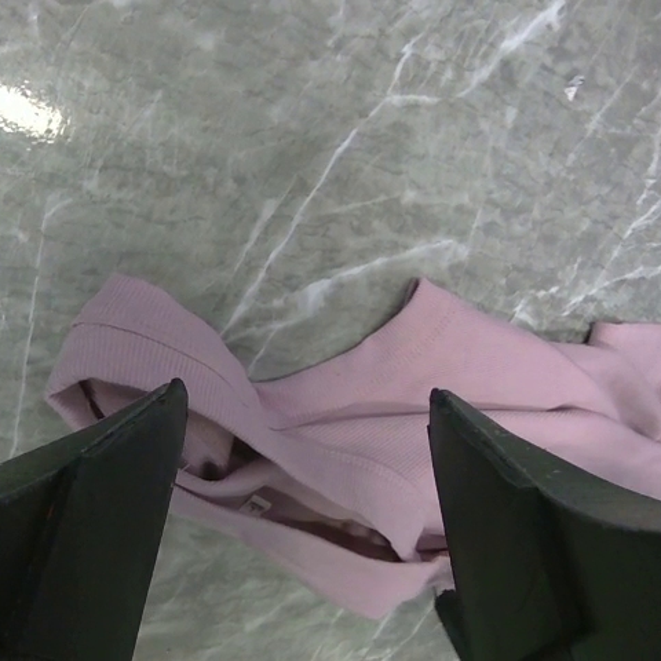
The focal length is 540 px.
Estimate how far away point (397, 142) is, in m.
0.25
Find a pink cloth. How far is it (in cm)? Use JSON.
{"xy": [306, 464], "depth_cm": 21.8}
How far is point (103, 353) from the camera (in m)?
0.17
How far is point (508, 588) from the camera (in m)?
0.08
